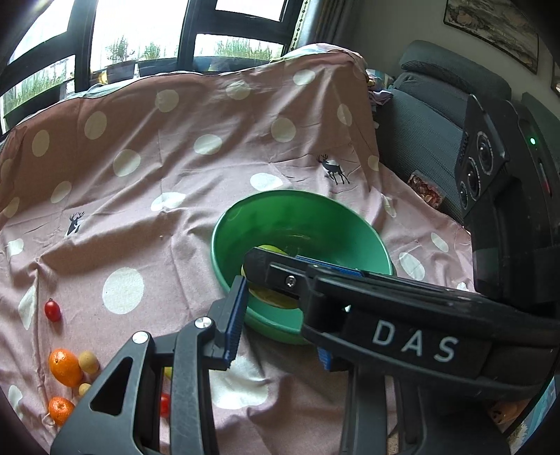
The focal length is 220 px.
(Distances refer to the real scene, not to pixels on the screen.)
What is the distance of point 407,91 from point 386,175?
1.585ft

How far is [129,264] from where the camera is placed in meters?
0.25

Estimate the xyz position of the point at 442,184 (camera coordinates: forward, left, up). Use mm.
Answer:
(512, -495, 138)

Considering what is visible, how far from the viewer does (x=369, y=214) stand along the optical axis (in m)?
0.44

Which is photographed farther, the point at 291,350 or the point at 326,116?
the point at 326,116

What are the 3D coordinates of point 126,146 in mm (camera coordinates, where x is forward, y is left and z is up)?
(367, 349, 186)

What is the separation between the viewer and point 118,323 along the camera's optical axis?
0.612 ft

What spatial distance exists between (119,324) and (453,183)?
83.0cm

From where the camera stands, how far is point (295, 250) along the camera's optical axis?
12.53 inches

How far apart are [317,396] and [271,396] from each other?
47 millimetres

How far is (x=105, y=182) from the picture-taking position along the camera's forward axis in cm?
33.1

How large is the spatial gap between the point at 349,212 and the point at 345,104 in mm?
426

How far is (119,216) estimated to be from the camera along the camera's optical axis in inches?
11.25

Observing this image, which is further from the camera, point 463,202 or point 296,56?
point 296,56

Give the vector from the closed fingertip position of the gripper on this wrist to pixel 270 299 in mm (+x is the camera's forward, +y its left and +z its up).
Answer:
(-19, 5, -3)

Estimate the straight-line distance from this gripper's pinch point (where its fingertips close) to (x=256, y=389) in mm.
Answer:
117

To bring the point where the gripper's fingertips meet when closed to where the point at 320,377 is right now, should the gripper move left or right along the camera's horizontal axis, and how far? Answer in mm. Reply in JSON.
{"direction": "right", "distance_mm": 44}

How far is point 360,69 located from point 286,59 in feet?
0.79

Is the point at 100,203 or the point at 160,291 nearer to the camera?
the point at 160,291

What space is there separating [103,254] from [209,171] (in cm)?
27.6

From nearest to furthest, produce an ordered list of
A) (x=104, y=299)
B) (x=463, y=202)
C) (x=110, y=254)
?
(x=463, y=202) < (x=104, y=299) < (x=110, y=254)

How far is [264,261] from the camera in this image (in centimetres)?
10.8

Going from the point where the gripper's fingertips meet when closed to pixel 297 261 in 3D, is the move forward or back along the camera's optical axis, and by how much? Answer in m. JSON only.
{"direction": "back", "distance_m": 0.033}

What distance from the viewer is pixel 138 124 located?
0.39 meters

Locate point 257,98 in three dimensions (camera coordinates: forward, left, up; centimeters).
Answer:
(51.2, 6.5, 36.2)

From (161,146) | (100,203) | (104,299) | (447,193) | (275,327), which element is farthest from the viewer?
(447,193)

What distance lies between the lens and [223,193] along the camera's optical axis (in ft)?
1.27
